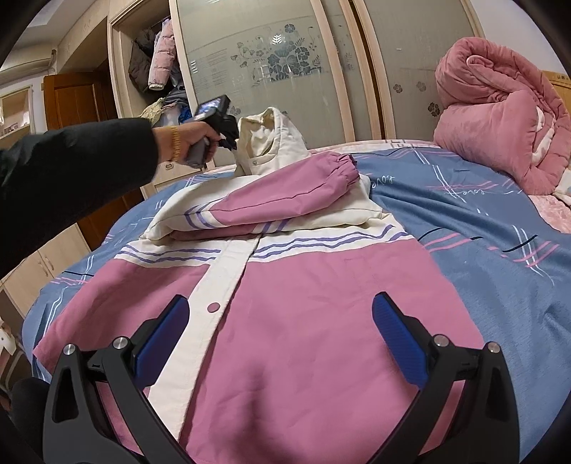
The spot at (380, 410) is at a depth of 9.5 cm.
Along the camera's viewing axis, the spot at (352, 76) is 85.7 cm out.
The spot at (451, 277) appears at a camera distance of 19.4 cm.
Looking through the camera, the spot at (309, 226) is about 33.3 cm away.
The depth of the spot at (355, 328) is 15.9 cm.
